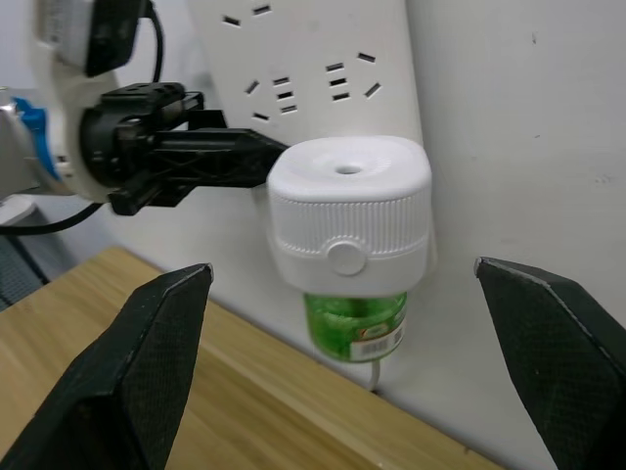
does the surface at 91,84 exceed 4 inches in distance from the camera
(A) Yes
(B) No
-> A
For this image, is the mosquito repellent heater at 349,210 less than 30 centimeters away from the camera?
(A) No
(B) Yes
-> B
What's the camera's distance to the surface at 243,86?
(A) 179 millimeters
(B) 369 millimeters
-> A
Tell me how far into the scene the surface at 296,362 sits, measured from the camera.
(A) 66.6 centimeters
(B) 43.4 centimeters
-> B
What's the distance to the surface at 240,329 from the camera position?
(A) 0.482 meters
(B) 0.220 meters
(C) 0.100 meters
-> A
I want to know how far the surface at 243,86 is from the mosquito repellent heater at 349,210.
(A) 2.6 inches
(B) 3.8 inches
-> B
